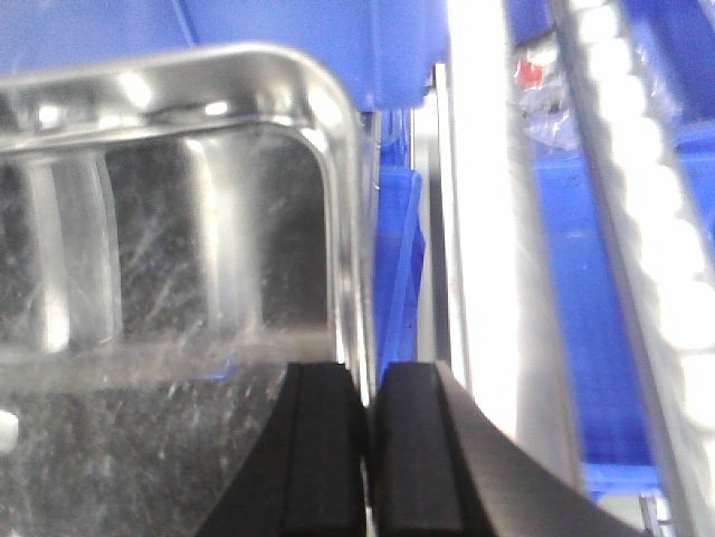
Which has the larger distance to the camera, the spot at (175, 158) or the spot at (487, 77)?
spot at (487, 77)

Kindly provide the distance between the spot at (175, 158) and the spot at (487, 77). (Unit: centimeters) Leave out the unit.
17.3

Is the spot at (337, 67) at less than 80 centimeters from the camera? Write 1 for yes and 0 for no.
1

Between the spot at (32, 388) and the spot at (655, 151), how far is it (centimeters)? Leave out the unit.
30.7

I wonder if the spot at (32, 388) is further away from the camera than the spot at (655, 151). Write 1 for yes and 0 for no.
0

